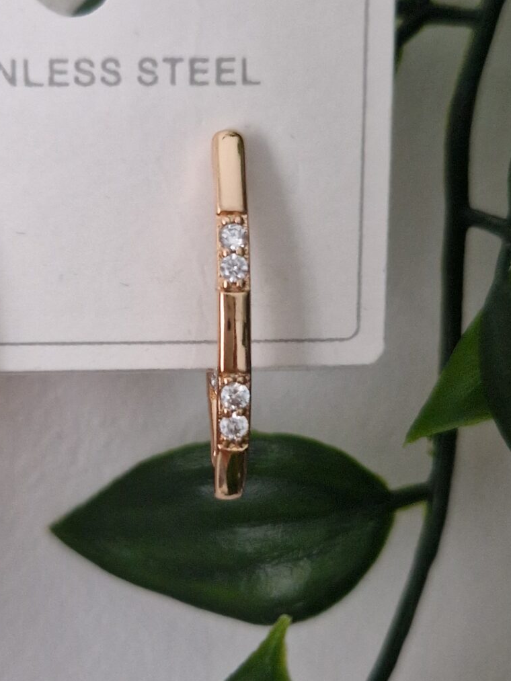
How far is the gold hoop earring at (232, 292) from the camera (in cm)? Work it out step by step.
Opposite edges: (230, 130), (228, 498)
Physical span ≈ 3.3 cm
Apparent span = √((230 - 228)² + (498 - 130)²) = 368 px
Focal length ≈ 1140 px
Distance = focal length × physical span / apparent span = 1140 × 3.3 / 368 = 10.2 cm
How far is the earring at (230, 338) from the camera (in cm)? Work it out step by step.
Opposite edges: (228, 131), (228, 499)
Physical span ≈ 3.4 cm
Apparent span = 499 - 131 = 368 px
Distance = focal length × physical span / apparent span = 1140 × 3.4 / 368 = 10.5 cm
